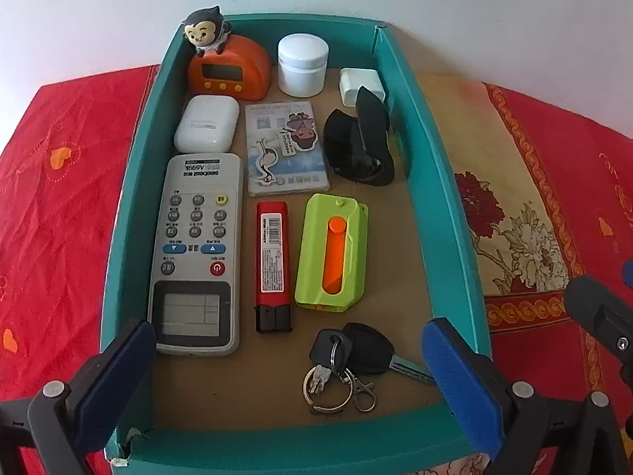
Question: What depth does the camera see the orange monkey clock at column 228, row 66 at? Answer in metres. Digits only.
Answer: 0.256

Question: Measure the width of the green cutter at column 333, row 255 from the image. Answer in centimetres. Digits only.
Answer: 4.1

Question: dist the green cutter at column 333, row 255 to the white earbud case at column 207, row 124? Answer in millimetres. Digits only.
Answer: 143

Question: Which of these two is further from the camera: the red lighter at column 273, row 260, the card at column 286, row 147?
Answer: card

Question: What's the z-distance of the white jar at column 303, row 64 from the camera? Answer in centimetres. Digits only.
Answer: 25.6

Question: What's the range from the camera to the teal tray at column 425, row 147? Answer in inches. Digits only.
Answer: 8.0

